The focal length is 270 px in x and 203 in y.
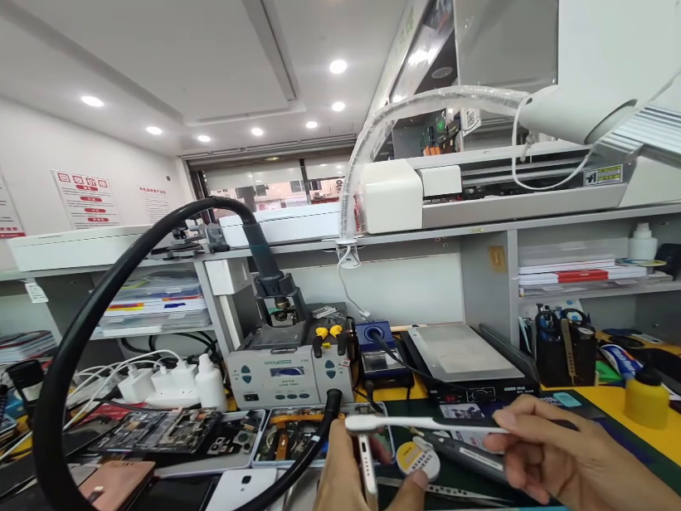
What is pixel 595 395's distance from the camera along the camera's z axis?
0.425 meters

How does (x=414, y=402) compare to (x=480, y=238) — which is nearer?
(x=414, y=402)

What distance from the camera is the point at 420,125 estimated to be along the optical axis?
1.813m

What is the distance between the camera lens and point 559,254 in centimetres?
47.8

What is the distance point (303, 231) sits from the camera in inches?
17.89

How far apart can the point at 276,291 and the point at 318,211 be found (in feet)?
0.639

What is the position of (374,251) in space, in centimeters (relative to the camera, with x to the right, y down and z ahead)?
(7.9, -1.4, 64.6)

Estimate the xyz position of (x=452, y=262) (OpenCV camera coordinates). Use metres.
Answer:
(0.332, 0.028, 0.804)

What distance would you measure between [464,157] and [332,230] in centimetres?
26.9

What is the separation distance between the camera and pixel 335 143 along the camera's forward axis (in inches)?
160.13

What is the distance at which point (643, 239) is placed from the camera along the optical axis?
1.707 ft

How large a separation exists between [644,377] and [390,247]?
0.452 meters

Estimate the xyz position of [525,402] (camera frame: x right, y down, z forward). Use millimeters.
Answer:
(170, 180, 254)

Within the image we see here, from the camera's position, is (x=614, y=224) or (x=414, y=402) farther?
(x=614, y=224)

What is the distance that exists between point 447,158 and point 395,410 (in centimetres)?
54.3

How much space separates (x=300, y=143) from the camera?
3.840m

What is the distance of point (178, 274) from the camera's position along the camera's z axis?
49.8 cm

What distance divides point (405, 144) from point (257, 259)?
6.772ft

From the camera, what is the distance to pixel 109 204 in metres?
2.886

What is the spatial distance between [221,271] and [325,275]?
0.973 ft
